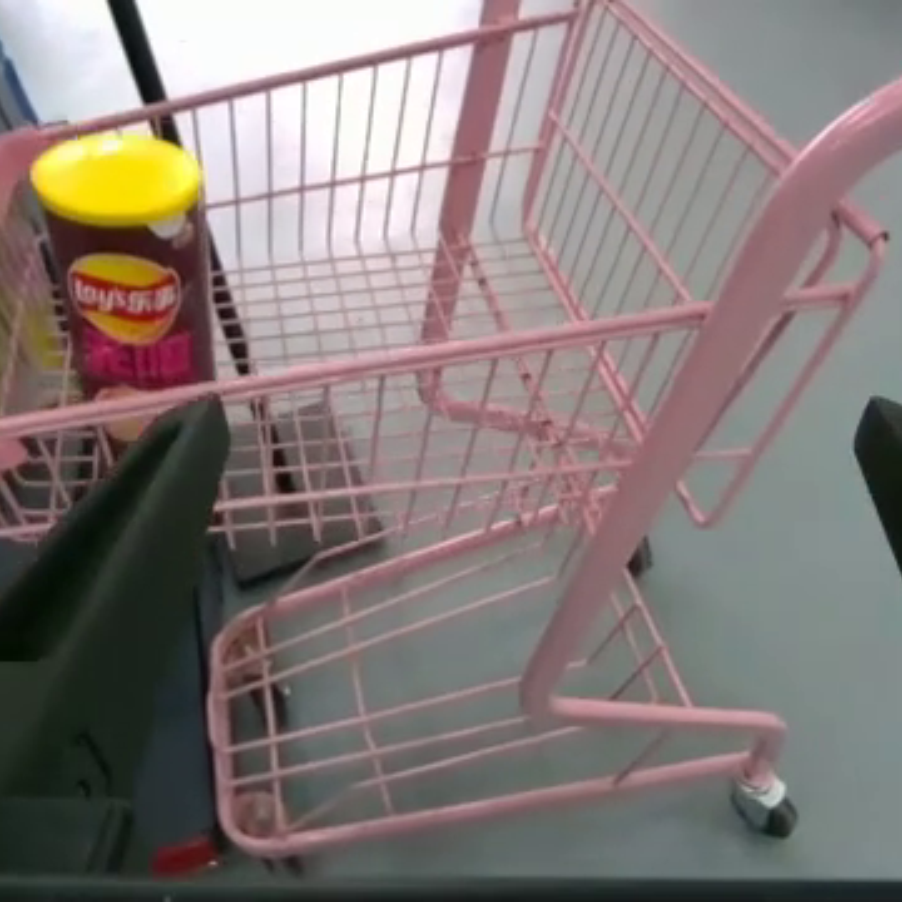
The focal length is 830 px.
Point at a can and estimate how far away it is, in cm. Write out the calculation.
Pixel: (114, 179)
Edges: (59, 273), (207, 248)
Apparent size = sqrt((207 - 59)^2 + (273 - 248)^2) = 150 px
Physical size ≈ 6.5 cm
Depth = focal length * physical size / apparent size = 830 * 6.5 / 150 = 36.0 cm
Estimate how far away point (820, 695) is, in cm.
105.0
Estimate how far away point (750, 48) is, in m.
2.478
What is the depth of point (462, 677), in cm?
103.6
